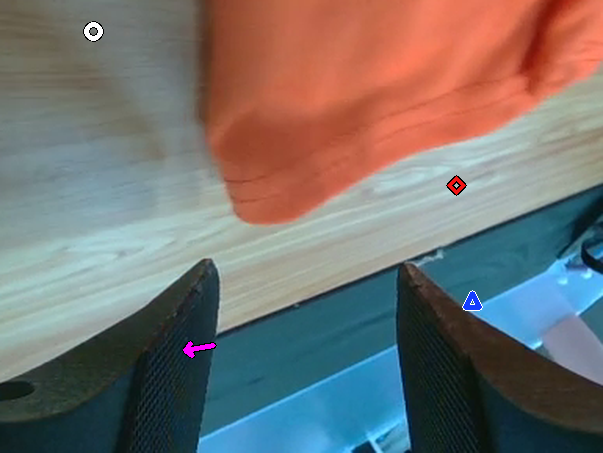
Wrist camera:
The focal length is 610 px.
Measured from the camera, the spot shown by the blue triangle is 422 millimetres away.
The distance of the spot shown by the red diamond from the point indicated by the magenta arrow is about 170 millimetres.
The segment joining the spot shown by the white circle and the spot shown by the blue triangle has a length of 363 millimetres.
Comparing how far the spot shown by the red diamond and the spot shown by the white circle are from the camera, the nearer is the spot shown by the white circle.
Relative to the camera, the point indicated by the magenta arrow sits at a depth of 110 millimetres.
